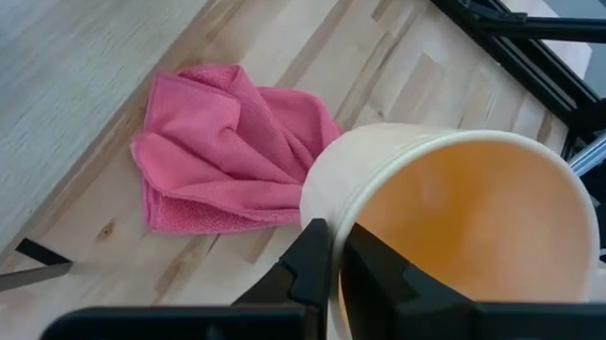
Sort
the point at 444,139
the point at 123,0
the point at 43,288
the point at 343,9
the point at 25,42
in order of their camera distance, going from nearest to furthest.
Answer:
the point at 444,139
the point at 25,42
the point at 123,0
the point at 43,288
the point at 343,9

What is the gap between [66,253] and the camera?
11.15 inches

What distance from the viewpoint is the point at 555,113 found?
54.0 centimetres

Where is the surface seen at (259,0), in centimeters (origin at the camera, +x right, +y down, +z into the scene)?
(-4.9, -19.3, 39.4)

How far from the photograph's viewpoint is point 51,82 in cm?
17.2

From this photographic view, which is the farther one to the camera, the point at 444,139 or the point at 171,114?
the point at 171,114

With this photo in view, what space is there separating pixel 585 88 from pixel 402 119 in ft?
1.097

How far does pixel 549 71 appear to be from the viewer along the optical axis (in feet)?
1.728

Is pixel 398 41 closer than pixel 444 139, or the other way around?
pixel 444 139

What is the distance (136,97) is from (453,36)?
45.8 cm

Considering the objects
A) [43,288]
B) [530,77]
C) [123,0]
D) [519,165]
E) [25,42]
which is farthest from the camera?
[530,77]

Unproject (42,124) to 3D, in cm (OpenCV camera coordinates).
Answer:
(-12.8, -2.3, 16.7)

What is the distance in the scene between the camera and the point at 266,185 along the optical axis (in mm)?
324

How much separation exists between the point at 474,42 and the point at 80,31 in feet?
1.658

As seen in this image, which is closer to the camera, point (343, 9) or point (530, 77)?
point (343, 9)

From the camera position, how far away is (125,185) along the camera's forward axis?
1.011ft

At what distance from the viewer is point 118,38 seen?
0.188 meters

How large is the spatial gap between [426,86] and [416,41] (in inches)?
2.58

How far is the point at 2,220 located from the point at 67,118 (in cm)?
5.5

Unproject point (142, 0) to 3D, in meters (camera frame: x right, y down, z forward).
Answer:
(-0.092, -0.097, 0.197)

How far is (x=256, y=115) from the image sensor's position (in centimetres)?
33.4

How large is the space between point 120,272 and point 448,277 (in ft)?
0.877

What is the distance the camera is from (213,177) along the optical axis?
0.321 meters
